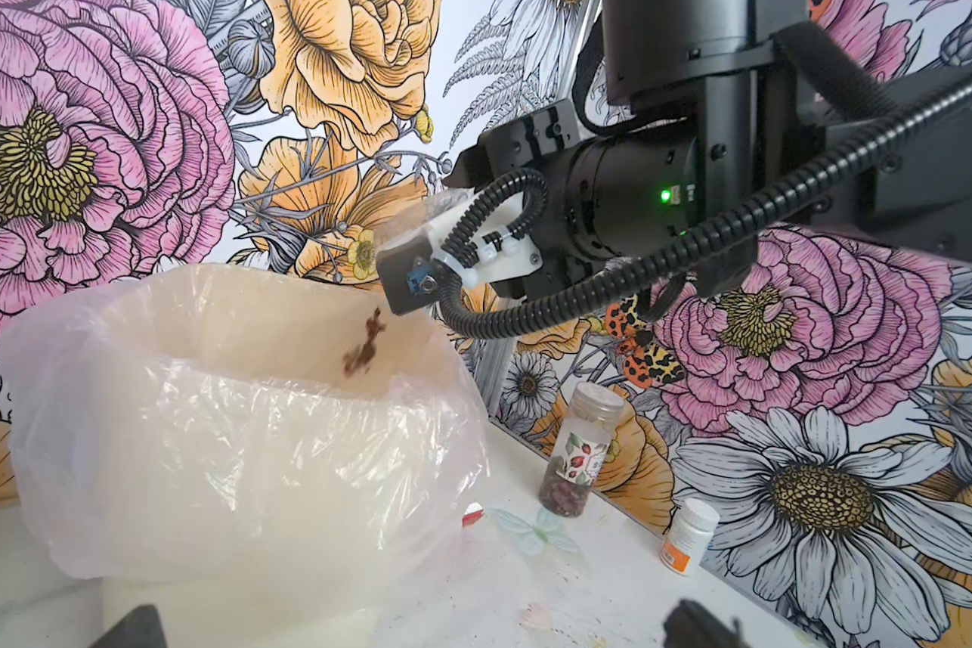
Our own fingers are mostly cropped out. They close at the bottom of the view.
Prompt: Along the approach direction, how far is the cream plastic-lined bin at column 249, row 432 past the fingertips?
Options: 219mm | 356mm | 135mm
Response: 135mm

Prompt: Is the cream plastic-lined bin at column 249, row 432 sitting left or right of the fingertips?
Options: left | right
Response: left

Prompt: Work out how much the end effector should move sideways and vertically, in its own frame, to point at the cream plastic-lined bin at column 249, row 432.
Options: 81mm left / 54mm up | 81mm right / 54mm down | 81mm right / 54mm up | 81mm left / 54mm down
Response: 81mm left / 54mm down

